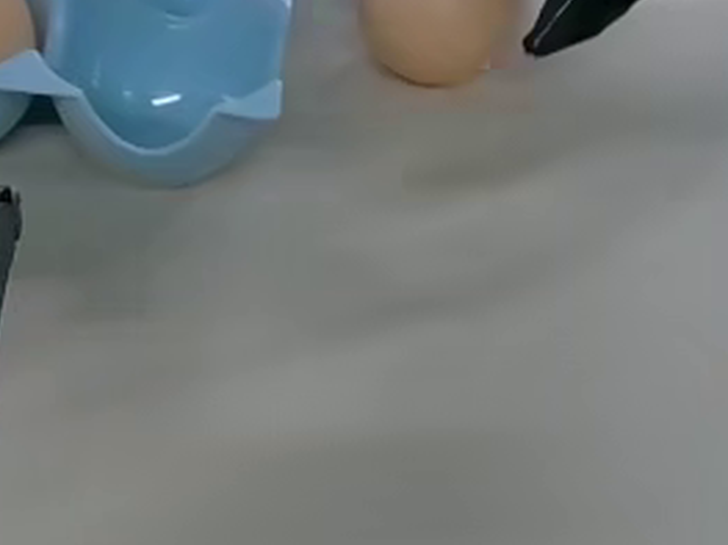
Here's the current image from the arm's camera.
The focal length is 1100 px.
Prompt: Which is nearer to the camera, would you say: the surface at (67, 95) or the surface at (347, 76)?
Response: surface at (67, 95)

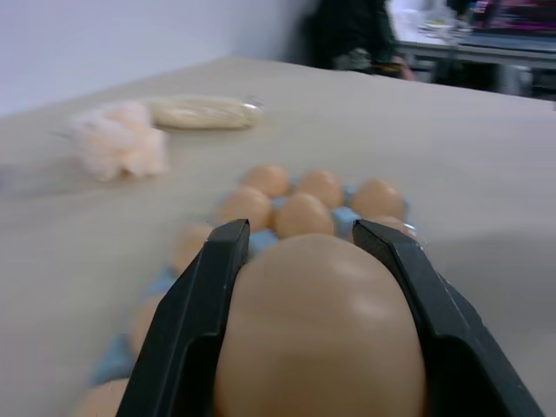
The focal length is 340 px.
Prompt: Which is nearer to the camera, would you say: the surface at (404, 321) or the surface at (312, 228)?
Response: surface at (404, 321)

